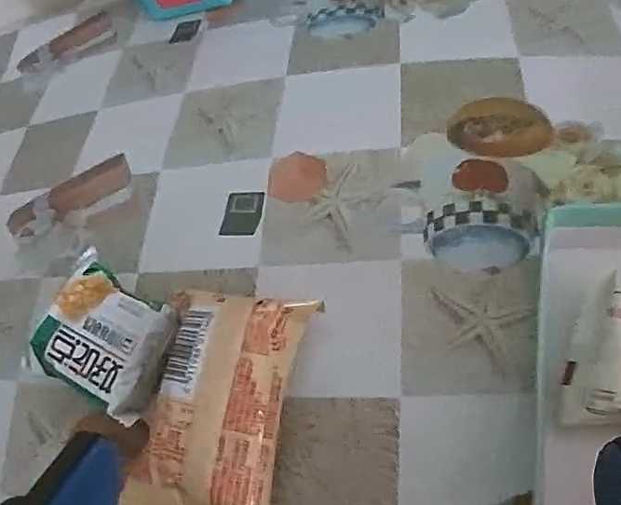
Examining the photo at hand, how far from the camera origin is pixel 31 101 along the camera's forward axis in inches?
15.42

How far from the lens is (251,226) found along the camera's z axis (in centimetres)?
27.9

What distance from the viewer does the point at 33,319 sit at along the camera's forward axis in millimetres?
290

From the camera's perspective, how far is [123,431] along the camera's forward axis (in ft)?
0.807

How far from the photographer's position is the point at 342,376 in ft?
0.762

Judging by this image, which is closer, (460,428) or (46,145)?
(460,428)

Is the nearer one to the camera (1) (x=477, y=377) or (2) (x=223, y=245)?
(1) (x=477, y=377)

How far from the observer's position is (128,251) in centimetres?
29.3

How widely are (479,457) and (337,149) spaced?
164 millimetres

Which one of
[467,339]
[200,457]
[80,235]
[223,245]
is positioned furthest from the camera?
[80,235]

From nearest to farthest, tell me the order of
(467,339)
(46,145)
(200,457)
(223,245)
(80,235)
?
(200,457), (467,339), (223,245), (80,235), (46,145)

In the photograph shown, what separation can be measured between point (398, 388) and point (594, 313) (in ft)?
0.273

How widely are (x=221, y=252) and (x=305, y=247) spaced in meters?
0.043

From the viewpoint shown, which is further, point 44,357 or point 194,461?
point 44,357

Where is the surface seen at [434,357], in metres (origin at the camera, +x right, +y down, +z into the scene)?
(0.050, 0.043, 0.226)

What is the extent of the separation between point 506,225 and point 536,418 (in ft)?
0.287

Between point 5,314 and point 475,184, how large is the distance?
26.5 cm

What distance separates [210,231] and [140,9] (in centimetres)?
23.5

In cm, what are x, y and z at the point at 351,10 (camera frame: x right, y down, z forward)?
(2.4, -15.4, 34.2)

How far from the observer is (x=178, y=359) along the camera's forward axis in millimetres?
215

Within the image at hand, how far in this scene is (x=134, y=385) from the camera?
23.4 cm

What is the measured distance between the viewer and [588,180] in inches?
9.66

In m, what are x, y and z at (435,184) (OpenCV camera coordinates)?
(0.059, -0.032, 0.265)
